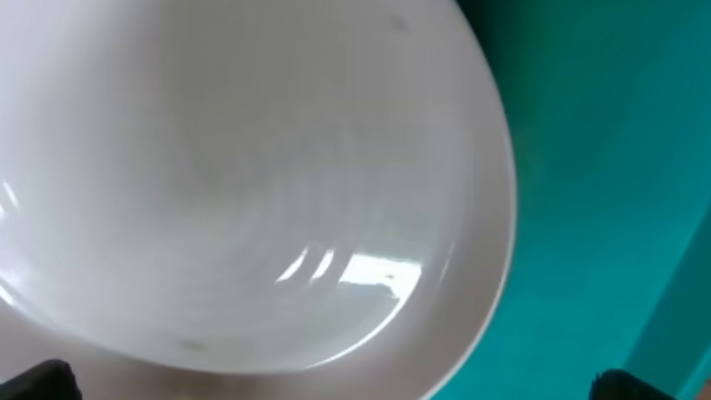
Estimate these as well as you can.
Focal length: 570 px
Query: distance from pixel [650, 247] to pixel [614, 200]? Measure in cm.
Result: 2.1 centimeters
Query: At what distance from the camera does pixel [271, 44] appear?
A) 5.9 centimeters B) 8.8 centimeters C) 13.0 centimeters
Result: C
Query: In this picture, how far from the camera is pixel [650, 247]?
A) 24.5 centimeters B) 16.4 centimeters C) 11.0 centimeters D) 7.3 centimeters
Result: B
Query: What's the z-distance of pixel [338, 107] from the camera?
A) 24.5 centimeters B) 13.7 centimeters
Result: B
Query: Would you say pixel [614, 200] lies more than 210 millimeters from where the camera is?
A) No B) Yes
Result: A
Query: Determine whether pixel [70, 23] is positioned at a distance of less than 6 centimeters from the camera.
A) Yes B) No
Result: B
